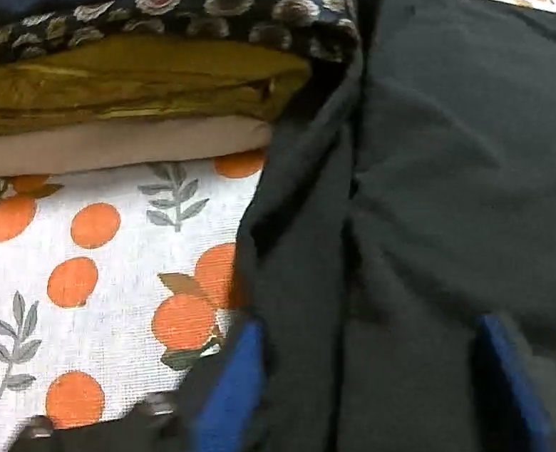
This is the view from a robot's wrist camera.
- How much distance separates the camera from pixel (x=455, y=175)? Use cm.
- That's 13.7 centimetres.
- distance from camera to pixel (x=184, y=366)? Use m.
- Somewhere near 0.116 metres.
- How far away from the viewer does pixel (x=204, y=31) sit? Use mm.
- That's 133 millimetres.
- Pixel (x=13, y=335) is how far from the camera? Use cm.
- Estimated at 11.8 centimetres.
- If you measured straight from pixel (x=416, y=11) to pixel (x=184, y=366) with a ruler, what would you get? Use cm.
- It's about 18.7 centimetres.
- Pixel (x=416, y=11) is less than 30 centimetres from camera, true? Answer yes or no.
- yes
